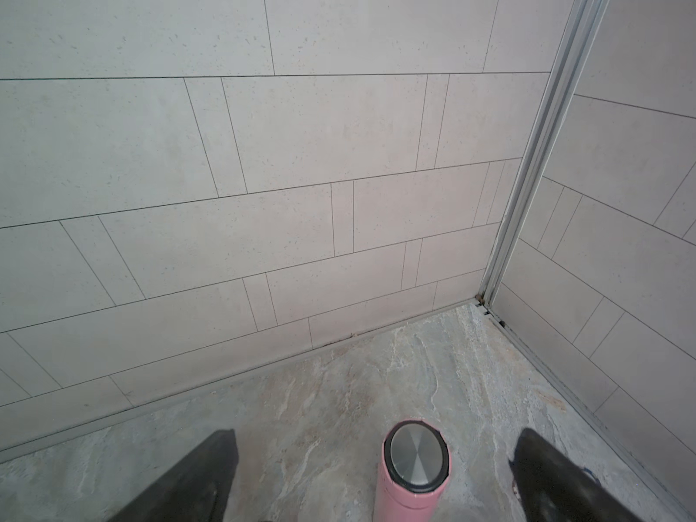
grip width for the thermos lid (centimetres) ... 6
